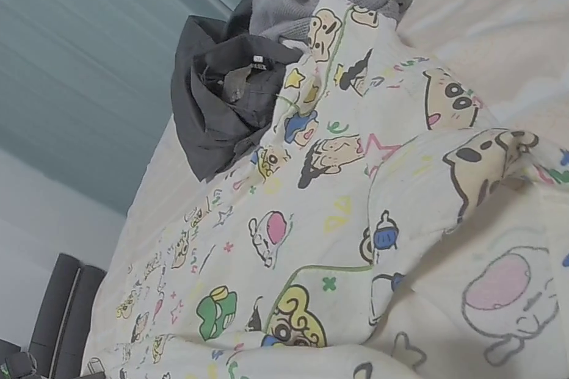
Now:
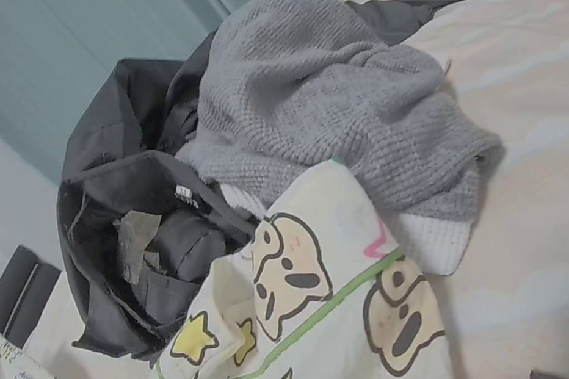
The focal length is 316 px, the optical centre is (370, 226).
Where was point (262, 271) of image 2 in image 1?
[316, 37]
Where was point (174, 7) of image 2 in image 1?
[170, 7]
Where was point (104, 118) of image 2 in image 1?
[197, 38]
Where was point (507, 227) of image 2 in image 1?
[411, 17]
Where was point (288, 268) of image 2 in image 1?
[325, 28]
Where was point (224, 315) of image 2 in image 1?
[298, 70]
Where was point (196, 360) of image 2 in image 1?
[288, 87]
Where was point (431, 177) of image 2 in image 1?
[374, 3]
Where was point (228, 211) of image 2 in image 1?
[289, 50]
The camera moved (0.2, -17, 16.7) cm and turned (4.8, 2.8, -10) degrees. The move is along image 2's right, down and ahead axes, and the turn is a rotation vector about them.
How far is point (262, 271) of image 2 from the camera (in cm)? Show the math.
Match in image 1: (316, 37)
Lens distortion: too large to triangulate
Depth by eye ≈ 11.2 cm
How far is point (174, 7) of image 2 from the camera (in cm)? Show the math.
Match in image 1: (170, 7)
Lens distortion: too large to triangulate
Depth by eye ≈ 97.5 cm
